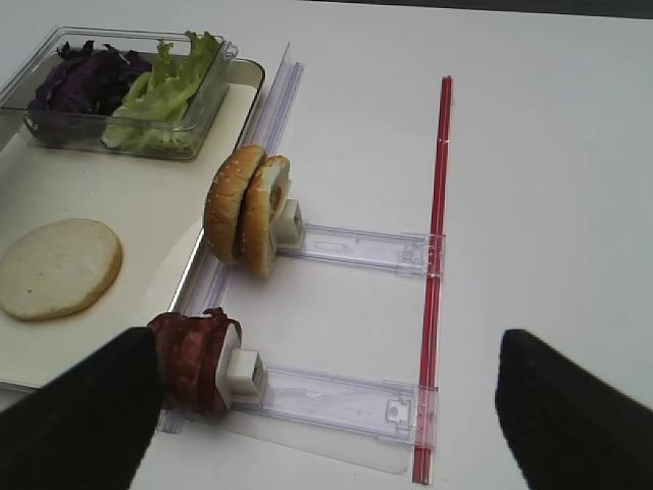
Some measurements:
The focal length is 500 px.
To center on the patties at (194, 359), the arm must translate left.
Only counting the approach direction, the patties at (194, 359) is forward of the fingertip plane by 14 centimetres.
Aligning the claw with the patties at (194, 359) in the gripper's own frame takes 8 centimetres to the left and 10 centimetres down.
